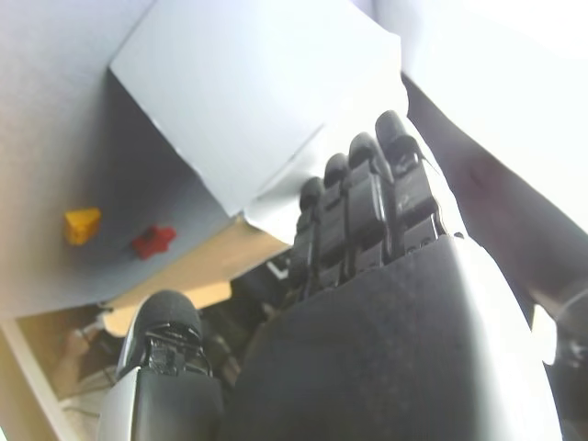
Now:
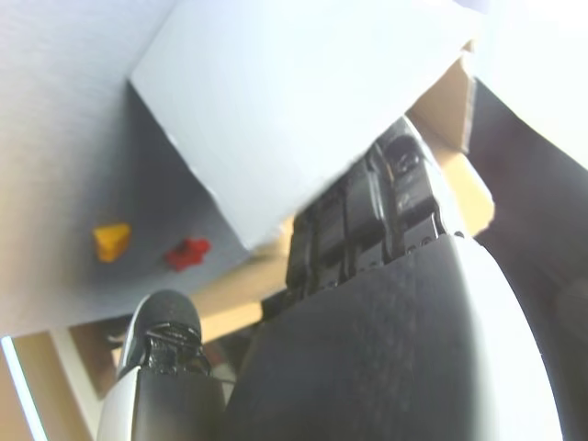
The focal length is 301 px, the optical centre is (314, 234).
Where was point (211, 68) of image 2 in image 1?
[192, 61]
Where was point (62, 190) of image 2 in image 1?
[39, 172]
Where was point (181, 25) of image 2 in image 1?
[161, 21]
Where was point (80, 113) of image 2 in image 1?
[62, 98]
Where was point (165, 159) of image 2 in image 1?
[138, 144]
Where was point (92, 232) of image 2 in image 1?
[64, 215]
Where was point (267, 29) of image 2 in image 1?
[241, 30]
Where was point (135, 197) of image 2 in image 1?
[107, 182]
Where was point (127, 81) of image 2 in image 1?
[107, 69]
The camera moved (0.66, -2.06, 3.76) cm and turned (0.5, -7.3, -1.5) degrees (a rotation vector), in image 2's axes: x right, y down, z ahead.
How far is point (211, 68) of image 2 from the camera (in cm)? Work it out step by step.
Match in image 1: (192, 61)
Lens distortion: small
With the camera's turn undone = (192, 61) rotated by (-0.5, 7.3, 1.5) degrees = (239, 69)
Parallax in x = 239 − 211 = 28 px
Pixels from centre = 239 − 314 = -75 px
Depth = (focal length × move right − pixels from centre × move ahead) / parallax = (301 × 0.66 − (-75) × 3.76) / 28 = (198.66 − (-282)) / 28 = 480.66 / 28 = 17.2 cm
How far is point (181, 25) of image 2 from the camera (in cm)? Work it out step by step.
Match in image 1: (161, 21)
Lens distortion: small
With the camera's turn undone = (161, 21) rotated by (-0.5, 7.3, 1.5) degrees = (212, 33)
Parallax in x = 212 − 181 = 31 px
Pixels from centre = 212 − 314 = -102 px
Depth = (focal length × move right − pixels from centre × move ahead) / parallax = (301 × 0.66 − (-102) × 3.76) / 31 = (198.66 − (-383.52)) / 31 = 582.18 / 31 = 18.8 cm
